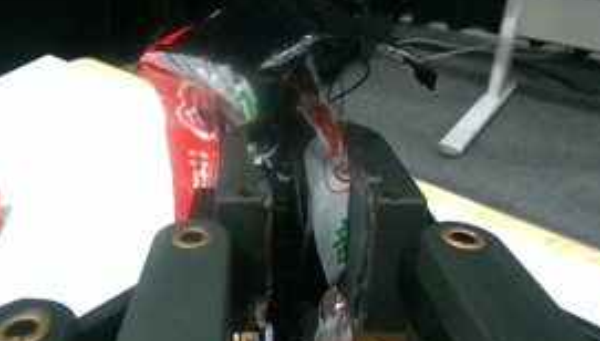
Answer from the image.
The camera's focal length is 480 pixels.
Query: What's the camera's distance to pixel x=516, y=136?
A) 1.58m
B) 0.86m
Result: A)
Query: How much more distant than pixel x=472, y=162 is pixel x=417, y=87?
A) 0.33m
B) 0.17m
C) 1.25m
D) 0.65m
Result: A)
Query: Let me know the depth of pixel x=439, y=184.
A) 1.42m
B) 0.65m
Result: A)
